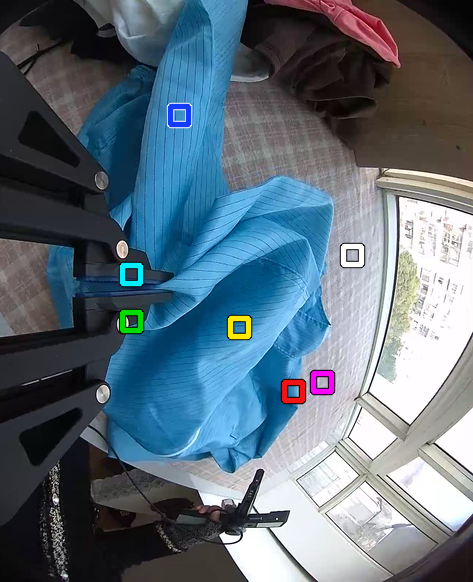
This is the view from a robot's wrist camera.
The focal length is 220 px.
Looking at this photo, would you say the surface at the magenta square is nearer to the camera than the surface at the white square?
no
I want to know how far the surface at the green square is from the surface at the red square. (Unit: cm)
28.6
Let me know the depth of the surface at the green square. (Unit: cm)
8.1
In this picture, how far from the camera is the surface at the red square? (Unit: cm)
29.2
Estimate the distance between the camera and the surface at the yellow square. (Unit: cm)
13.7
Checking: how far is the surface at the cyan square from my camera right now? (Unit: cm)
7.9
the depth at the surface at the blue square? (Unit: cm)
9.4
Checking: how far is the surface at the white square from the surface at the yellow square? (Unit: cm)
34.1
